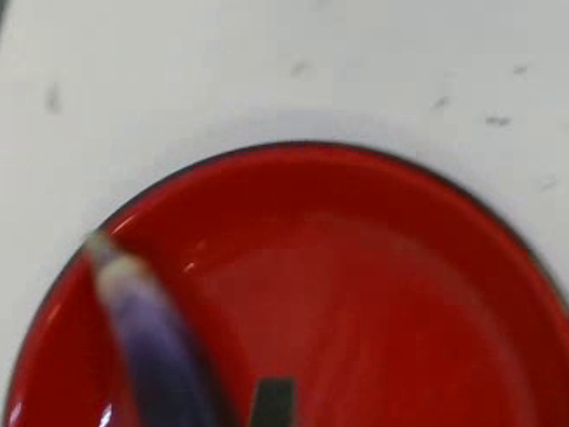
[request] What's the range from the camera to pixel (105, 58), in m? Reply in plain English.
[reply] Measured from the camera, pixel (105, 58) is 0.504 meters away.
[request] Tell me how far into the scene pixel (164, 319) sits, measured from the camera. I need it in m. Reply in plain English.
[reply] The range from the camera to pixel (164, 319) is 0.421 meters.
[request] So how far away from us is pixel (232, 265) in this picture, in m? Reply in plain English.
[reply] The camera is separated from pixel (232, 265) by 0.451 meters.
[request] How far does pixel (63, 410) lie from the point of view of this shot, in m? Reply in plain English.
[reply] Pixel (63, 410) is at a depth of 0.448 meters.
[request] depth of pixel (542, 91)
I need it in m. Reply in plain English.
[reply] From the lens, pixel (542, 91) is about 0.433 meters away.
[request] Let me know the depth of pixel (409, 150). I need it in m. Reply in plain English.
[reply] From where the picture was taken, pixel (409, 150) is about 0.445 meters away.
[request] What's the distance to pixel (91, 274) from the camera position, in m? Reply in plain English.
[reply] From where the picture was taken, pixel (91, 274) is about 0.441 meters away.
